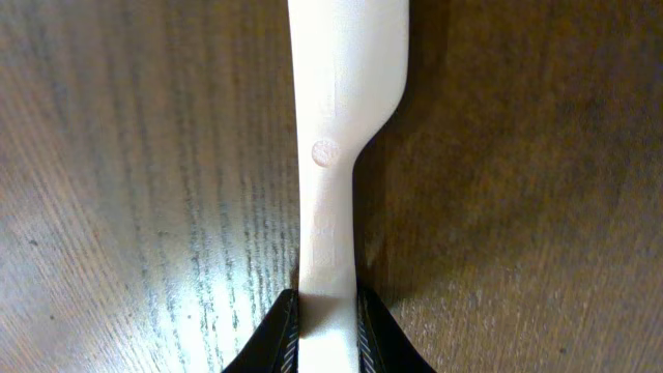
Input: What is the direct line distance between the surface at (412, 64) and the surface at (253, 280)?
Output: The straight-line distance between the surface at (412, 64) and the surface at (253, 280) is 7.0 centimetres.
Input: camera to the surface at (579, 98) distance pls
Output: Seen from the camera, the surface at (579, 98) lies at a depth of 6.7 centimetres.
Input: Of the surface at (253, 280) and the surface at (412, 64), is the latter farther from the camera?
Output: Nope.
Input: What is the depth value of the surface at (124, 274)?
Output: The camera is separated from the surface at (124, 274) by 10.0 centimetres.
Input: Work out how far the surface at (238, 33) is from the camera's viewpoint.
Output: The camera sees the surface at (238, 33) at a depth of 6.8 centimetres.
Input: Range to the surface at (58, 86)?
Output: In camera coordinates, the surface at (58, 86) has a depth of 7.7 centimetres.
